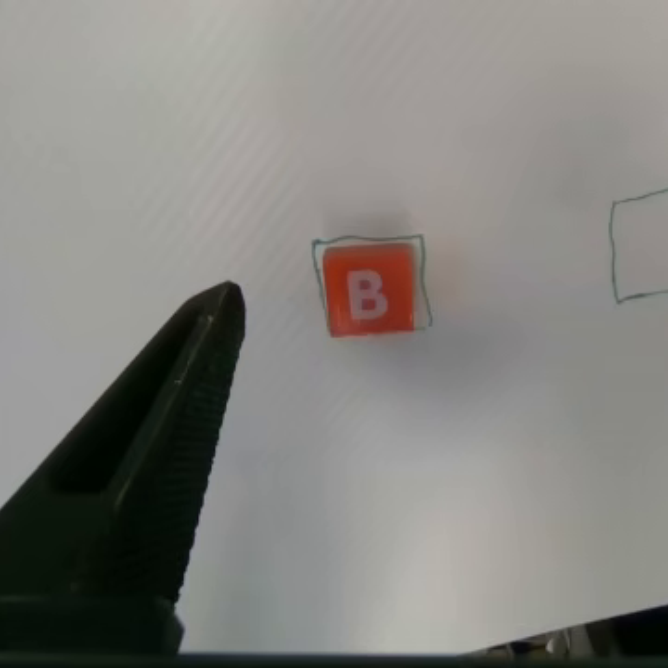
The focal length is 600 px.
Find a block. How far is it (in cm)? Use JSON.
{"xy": [366, 269], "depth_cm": 20.4}
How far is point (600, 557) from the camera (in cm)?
28.1
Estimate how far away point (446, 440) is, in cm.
24.9
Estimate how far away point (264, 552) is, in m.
0.264
